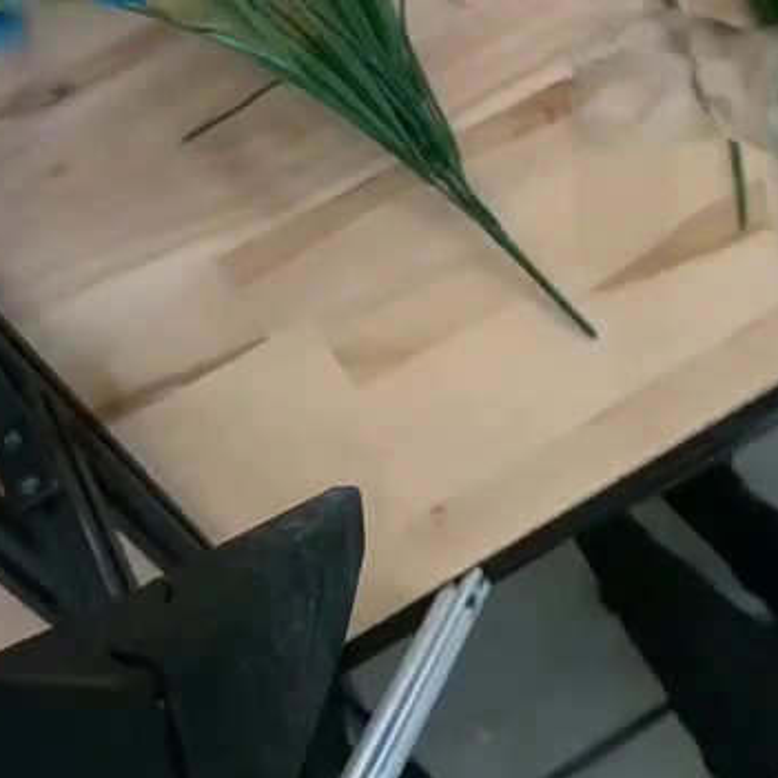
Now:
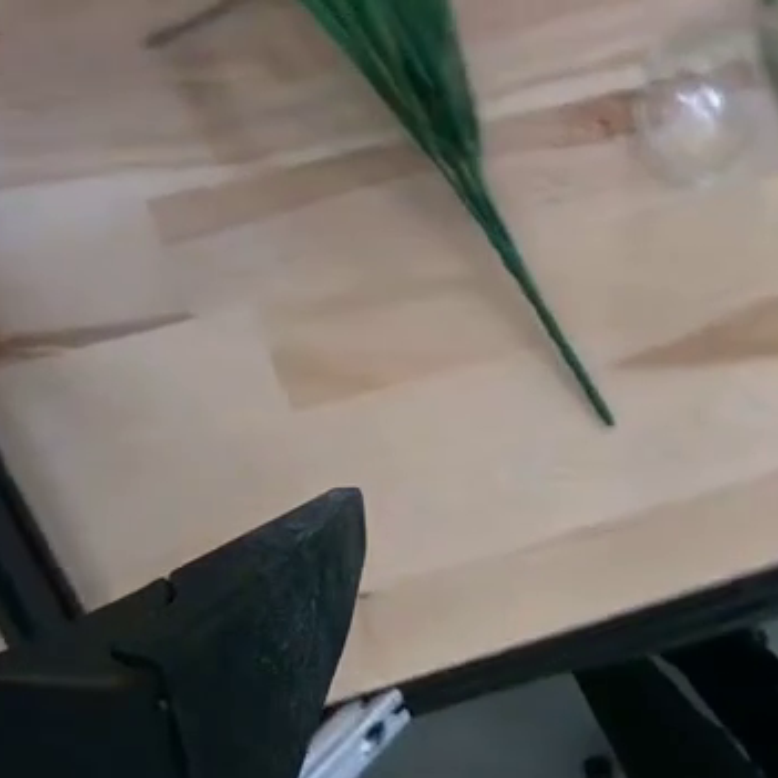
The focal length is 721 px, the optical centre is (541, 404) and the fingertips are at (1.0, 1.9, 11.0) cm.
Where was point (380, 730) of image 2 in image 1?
[473, 599]
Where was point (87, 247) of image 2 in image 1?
[176, 307]
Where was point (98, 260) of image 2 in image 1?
[187, 315]
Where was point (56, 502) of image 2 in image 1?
[197, 500]
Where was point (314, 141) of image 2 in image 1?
[330, 182]
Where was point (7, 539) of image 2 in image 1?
[175, 533]
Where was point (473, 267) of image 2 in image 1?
[469, 247]
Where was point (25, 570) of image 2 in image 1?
[191, 550]
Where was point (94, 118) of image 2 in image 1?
[157, 208]
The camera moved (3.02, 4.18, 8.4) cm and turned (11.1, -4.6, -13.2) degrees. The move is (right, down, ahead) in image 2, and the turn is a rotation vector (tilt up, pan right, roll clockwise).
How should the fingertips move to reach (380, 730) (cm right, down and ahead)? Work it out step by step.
In image 1: (473, 599)
Lens distortion: small
Without the rotation = (473, 599) rotated by (-11.1, 4.6, 13.2) degrees = (466, 740)
Disparity in x = 466 − 380 = 86 px
Pixels from centre = 466 − 541 = -75 px
Depth = (focal length × move right − pixels from centre × move ahead) / disparity = (721 × 3.02 − (-75) × 8.4) / 86 = (2177.42 − (-630)) / 86 = 2807.42 / 86 = 32.6 cm
Right of the camera ≈ -7.4 cm
Down from the camera ≈ 14.9 cm
Offset = (right, down, depth) − fingertips = (-7.4, 14.9, 32.6) − (1.0, 1.9, 11.0) = (-8.4, 13.0, 21.6) cm
Would the fingertips close on that exact spot? no
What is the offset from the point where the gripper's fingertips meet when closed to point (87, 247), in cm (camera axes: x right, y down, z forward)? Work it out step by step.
In image 1: (176, 307)
Lens distortion: small
Without the rotation = (176, 307) rotated by (-11.1, 4.6, 13.2) degrees = (265, 377)
Disparity in x = 265 − 87 = 178 px
Pixels from centre = 265 − 541 = -276 px
Depth = (focal length × move right − pixels from centre × move ahead) / disparity = (721 × 3.02 − (-276) × 8.4) / 178 = (2177.42 − (-2318.4)) / 178 = 4495.82 / 178 = 25.3 cm
Right of the camera ≈ -16.1 cm
Down from the camera ≈ -5.6 cm
Offset = (right, down, depth) − fingertips = (-16.1, -5.6, 25.3) − (1.0, 1.9, 11.0) = (-17.1, -7.5, 14.3) cm
Would the fingertips close on that exact spot? no
